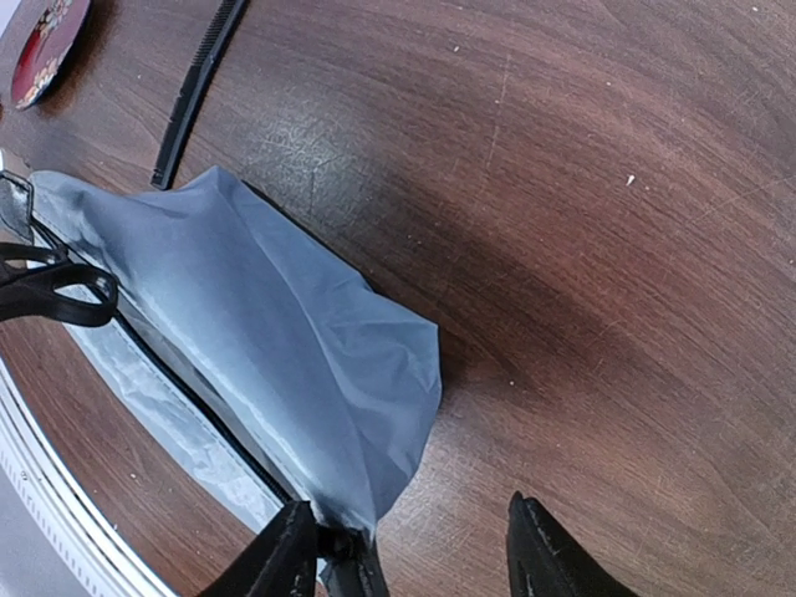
If the robot collected items in top-down order as shown in the photo, which of the black comb at (178, 131) or the scissors at (45, 273) would be collected later? the scissors
Is the black comb at (178, 131) most distant from the right or left edge of the photo? right
If this photo were converted to a disparity image with closer points shown lighter, which would be darker, the black comb at (178, 131) or the scissors at (45, 273)? the black comb
Would panning the wrist camera slightly right bring the scissors at (45, 273) nearer the image centre? no
